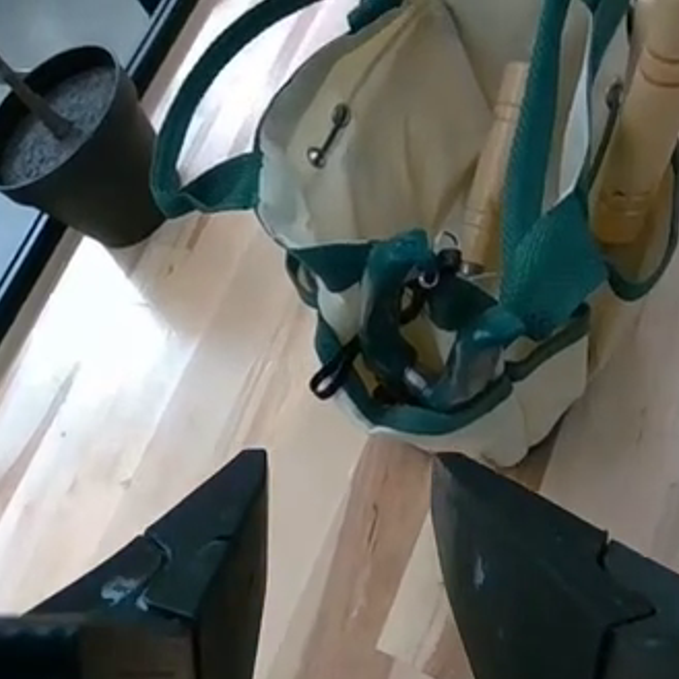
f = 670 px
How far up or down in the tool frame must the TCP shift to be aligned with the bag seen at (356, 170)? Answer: Up 40 mm.
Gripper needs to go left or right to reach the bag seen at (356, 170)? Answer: Right.
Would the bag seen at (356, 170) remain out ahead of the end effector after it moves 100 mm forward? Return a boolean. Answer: True
